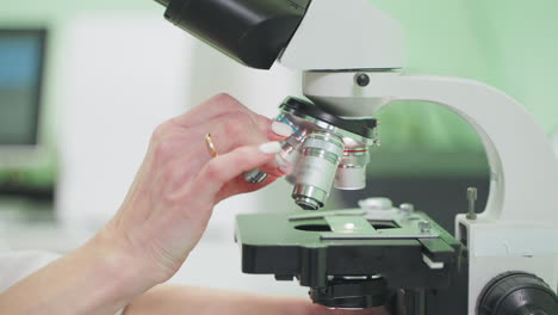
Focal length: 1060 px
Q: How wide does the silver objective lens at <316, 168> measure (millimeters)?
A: ~21 mm.
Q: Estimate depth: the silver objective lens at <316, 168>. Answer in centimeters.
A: ~56.0 cm.
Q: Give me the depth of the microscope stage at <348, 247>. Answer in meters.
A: ~0.585 m.
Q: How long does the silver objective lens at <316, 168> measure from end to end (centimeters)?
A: ~4.3 cm.
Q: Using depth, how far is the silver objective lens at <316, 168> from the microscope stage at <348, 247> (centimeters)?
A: ~5.4 cm.
